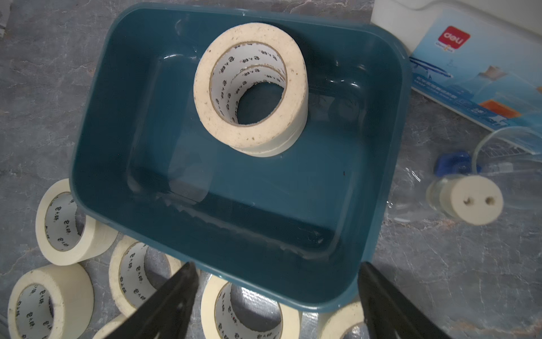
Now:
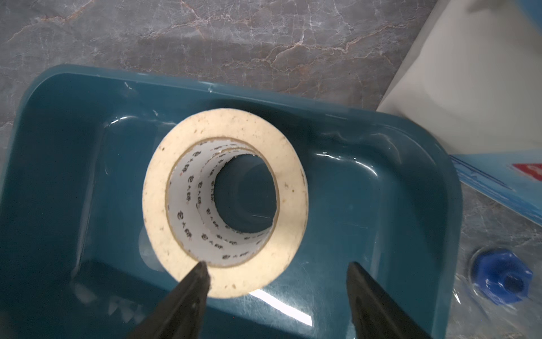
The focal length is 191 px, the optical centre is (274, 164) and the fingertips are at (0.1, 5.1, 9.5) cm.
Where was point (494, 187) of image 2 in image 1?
[443, 83]
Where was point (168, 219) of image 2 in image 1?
[211, 97]
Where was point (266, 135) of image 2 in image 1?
[281, 38]
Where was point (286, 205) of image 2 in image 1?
[291, 83]
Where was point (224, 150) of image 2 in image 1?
[249, 68]
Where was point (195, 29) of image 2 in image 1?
out of view
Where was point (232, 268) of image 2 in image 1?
[252, 127]
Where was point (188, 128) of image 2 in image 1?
[227, 37]
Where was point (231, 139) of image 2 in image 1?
[256, 42]
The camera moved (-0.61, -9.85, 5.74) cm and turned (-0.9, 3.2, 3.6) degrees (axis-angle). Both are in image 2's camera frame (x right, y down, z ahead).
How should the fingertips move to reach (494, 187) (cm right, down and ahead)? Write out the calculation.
Same point in image 1: (443, 83)
Lens distortion: small
With the camera's turn undone = (443, 83) rotated by (0.9, -3.2, -3.6) degrees = (421, 73)
Shift in y = 73 - 187 = -114 px
Pixels from centre = 73 - 164 = -91 px
Depth = (focal length * move down - pixels from centre * move ahead) / shift = (191 * (-9.85) - (-91) * 5.74) / (-114) = (-1881.35 - (-522.34)) / (-114) = -1359.01 / (-114) = 11.9 cm
Right of the camera = (x - centre x) * depth / focal length = (494 - 274) * 11.9 / 191 = 13.7 cm
Down from the camera = (y - centre y) * depth / focal length = (187 - 164) * 11.9 / 191 = 1.4 cm
Offset = (right, down, depth) - fingertips = (13.7, 1.4, 11.9) - (0.1, 5.1, 9.5) = (13.6, -3.7, 2.4) cm
Would the fingertips close on that exact spot? no
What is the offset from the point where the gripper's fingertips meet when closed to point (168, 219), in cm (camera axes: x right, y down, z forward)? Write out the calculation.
Same point in image 1: (211, 97)
Lens distortion: small
With the camera's turn undone = (211, 97) rotated by (0.9, -3.2, -3.6) degrees = (194, 97)
Shift in y = 97 - 219 = -122 px
Pixels from centre = 97 - 164 = -67 px
Depth = (focal length * move down - pixels from centre * move ahead) / shift = (191 * (-9.85) - (-67) * 5.74) / (-122) = (-1881.35 - (-384.58)) / (-122) = -1496.77 / (-122) = 12.3 cm
Right of the camera ≈ -6.8 cm
Down from the camera ≈ 3.3 cm
Offset = (right, down, depth) - fingertips = (-6.8, 3.3, 12.3) - (0.1, 5.1, 9.5) = (-6.9, -1.8, 2.8) cm
Would the fingertips close on that exact spot? no
